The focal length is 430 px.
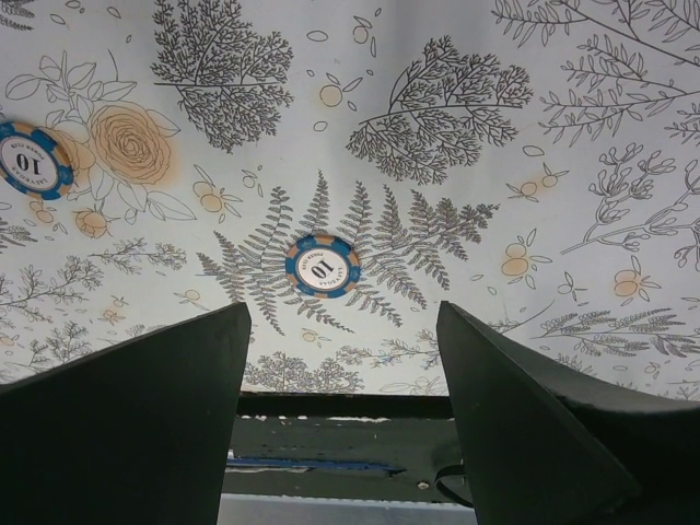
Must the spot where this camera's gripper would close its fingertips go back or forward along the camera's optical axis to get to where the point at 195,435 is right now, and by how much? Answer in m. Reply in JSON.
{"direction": "back", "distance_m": 0.055}

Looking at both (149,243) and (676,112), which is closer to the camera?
(676,112)

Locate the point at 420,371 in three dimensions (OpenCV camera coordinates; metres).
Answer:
(0.046, 0.067, 0.269)

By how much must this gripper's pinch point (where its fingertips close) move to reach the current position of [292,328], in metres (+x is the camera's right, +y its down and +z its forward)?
(-0.031, 0.021, 0.110)

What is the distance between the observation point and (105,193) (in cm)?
21.6

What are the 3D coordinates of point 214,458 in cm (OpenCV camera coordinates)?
(-3.4, 5.0, 11.0)

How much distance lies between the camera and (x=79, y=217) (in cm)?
22.7

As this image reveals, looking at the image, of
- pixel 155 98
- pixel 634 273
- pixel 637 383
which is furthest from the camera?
pixel 637 383

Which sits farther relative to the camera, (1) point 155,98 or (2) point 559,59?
(1) point 155,98

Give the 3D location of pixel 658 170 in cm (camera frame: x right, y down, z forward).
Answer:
(13.1, -4.0, 17.9)

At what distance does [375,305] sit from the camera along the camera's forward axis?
0.241 meters

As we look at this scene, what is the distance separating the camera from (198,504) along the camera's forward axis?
9.9cm

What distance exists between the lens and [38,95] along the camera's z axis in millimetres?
189

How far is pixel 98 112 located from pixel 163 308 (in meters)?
0.119

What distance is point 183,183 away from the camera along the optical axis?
0.208 meters

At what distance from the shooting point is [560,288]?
0.723ft

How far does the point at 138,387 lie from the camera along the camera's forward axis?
0.066 metres

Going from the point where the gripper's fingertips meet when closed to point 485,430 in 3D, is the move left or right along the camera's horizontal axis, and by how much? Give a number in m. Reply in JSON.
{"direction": "right", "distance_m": 0.035}

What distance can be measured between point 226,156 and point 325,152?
4.6 centimetres

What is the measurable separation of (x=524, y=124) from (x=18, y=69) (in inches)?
8.54

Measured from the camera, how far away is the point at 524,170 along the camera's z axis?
18.6cm

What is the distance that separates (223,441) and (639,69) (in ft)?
0.629

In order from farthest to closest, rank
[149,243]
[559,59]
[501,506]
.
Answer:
[149,243] > [559,59] > [501,506]

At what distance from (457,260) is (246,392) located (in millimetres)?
181

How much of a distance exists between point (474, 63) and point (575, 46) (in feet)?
0.119

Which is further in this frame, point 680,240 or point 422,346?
point 422,346

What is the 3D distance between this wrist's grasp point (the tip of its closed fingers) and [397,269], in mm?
82
